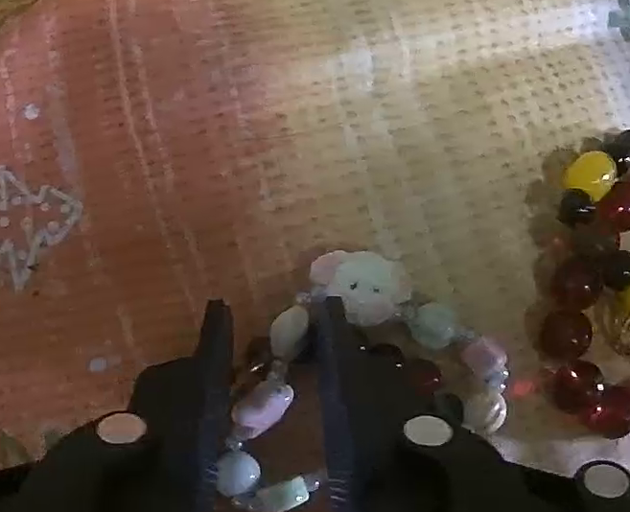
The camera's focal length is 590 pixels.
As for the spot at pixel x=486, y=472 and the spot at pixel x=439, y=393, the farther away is the spot at pixel x=439, y=393.
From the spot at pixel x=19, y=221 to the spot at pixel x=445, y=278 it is ten centimetres.
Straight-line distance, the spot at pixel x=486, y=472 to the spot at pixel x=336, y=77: eleven centimetres.
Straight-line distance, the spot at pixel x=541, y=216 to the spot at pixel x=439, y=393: five centimetres.
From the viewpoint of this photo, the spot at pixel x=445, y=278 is fourteen centimetres away.
